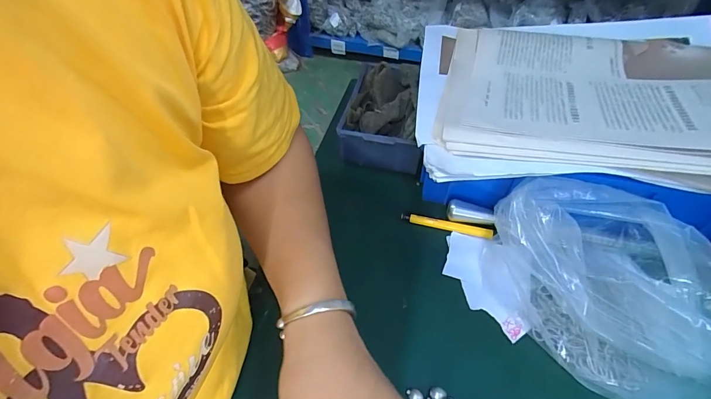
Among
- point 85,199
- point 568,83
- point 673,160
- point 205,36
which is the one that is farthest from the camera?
point 568,83

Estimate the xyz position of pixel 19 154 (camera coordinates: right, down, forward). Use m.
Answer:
(-0.111, -0.015, 0.115)

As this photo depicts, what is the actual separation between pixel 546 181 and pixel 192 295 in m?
0.273

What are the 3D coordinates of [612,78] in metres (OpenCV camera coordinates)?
(0.238, -0.112, 0.323)

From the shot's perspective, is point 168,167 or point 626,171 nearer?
point 168,167

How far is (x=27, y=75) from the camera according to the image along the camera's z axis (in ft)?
0.371

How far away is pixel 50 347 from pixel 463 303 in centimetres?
27.5

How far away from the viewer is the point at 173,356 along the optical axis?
0.170m

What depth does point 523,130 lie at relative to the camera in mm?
278

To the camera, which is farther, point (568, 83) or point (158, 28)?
point (568, 83)

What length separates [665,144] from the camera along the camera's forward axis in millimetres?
250

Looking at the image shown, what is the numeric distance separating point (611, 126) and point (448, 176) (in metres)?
0.131

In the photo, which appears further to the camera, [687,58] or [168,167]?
[687,58]

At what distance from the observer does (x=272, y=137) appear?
0.242 m

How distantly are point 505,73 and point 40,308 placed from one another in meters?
0.374

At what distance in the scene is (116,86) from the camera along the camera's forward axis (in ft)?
0.446

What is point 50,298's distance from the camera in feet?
0.445

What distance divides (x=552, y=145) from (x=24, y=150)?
30.1 cm

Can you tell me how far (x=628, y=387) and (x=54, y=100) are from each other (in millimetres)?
379

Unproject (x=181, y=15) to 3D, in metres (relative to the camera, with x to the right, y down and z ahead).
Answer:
(-0.079, -0.084, 0.160)

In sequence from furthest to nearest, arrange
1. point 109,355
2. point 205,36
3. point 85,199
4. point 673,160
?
point 673,160 > point 205,36 > point 109,355 > point 85,199

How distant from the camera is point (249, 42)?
0.200 metres

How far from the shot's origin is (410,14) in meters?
1.940
